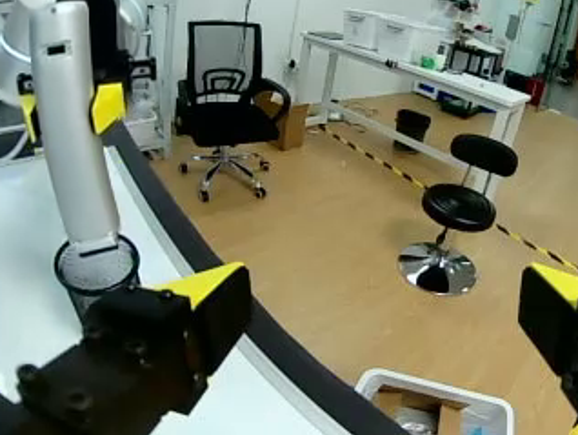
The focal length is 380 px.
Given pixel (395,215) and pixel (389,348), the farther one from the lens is pixel (395,215).
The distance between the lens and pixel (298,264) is 1.70m.
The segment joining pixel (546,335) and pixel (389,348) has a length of 1.37m.
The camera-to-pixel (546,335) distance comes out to 0.08m.
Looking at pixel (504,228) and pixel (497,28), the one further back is pixel (497,28).
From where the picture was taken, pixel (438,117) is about 3.58m away.
